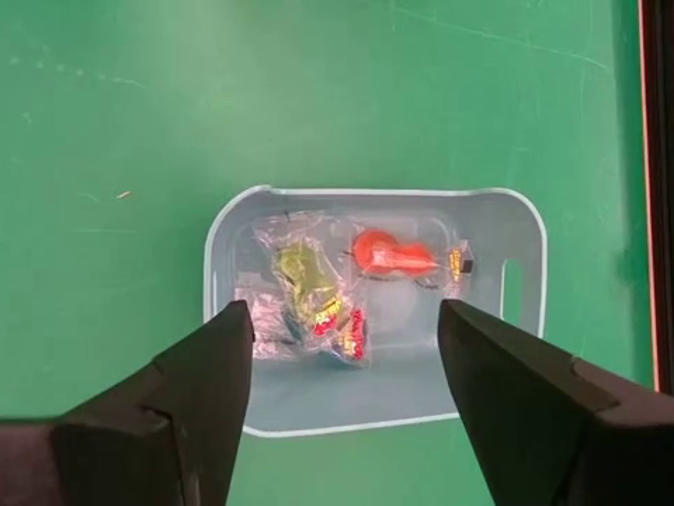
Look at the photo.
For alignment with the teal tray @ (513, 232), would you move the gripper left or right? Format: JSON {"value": "right"}
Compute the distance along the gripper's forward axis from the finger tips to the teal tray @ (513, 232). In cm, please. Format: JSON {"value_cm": 11.3}
